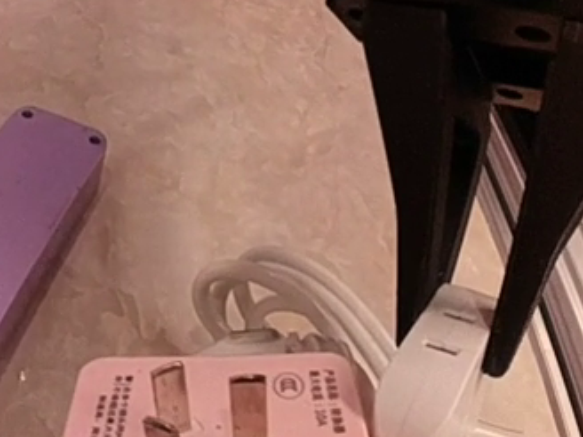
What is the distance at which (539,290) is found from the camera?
0.124 m

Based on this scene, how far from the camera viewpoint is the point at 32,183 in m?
0.250

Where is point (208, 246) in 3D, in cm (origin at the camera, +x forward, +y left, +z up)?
(30.2, 4.0, -1.3)

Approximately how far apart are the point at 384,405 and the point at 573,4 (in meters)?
0.087

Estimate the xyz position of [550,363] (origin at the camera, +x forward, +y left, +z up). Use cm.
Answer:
(32.6, -14.5, -8.0)

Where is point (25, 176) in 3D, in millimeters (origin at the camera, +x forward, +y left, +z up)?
(251, 113, 18)

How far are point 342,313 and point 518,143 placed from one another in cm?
31.5

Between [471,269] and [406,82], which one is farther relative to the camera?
[471,269]

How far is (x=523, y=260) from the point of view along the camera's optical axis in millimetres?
123

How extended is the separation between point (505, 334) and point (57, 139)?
21.8 cm

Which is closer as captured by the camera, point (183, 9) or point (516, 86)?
point (516, 86)

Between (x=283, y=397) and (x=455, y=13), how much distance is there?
86 millimetres

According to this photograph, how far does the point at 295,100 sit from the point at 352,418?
0.311 m

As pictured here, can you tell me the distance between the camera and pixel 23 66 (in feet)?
1.127

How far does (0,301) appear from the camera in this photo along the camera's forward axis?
21.0cm

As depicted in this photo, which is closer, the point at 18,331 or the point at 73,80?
the point at 18,331

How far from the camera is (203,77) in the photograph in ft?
1.281

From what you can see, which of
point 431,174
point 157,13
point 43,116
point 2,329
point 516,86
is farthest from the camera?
point 157,13

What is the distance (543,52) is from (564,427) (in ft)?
0.783

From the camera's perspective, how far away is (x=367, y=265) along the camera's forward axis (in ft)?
1.079

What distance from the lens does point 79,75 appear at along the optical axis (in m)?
0.354

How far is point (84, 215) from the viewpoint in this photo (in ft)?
0.945

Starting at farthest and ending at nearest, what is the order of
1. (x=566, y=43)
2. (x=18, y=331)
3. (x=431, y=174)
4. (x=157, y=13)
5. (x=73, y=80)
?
(x=157, y=13), (x=73, y=80), (x=18, y=331), (x=431, y=174), (x=566, y=43)
